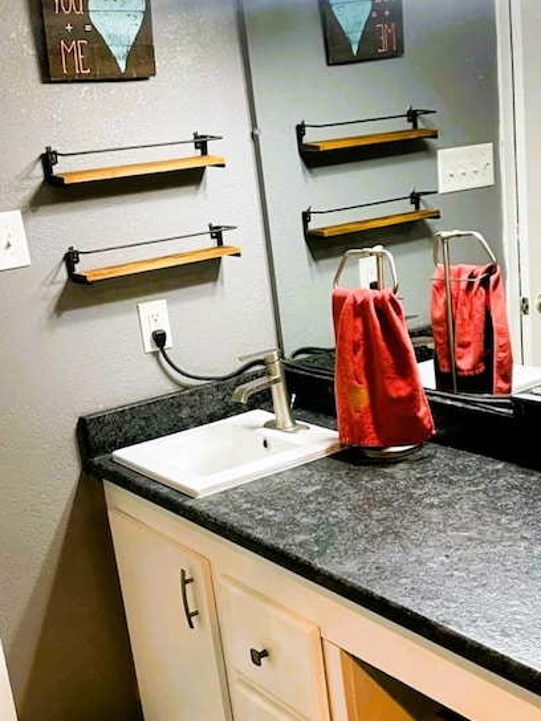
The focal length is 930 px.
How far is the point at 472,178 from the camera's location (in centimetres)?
185

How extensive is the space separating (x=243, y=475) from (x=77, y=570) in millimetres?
577

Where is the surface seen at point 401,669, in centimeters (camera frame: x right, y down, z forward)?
(19, 45, 132)

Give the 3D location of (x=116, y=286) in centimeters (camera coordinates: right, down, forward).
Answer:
(-35, -16, 213)

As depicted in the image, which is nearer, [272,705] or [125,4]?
[272,705]

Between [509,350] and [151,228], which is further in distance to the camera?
[151,228]

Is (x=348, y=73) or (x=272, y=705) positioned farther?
(x=348, y=73)

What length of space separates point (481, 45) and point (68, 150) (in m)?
0.87

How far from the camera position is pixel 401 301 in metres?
1.99

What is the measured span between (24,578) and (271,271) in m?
0.94

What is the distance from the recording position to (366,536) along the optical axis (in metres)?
1.50

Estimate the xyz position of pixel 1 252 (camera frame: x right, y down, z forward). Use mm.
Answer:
(-561, -223, 1978)

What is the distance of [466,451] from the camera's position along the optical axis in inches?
72.9

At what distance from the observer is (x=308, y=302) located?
90.7 inches

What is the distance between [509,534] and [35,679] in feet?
4.08

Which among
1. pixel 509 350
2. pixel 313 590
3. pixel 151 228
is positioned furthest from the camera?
pixel 151 228

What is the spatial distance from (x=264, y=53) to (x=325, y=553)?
126 cm

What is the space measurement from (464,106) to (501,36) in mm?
192

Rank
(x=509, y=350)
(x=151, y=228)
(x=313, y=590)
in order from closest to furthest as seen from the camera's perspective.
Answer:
(x=313, y=590) < (x=509, y=350) < (x=151, y=228)

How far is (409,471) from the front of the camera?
1780 mm

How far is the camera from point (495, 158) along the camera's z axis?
176cm

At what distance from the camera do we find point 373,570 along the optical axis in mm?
1364

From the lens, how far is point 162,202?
85.1 inches
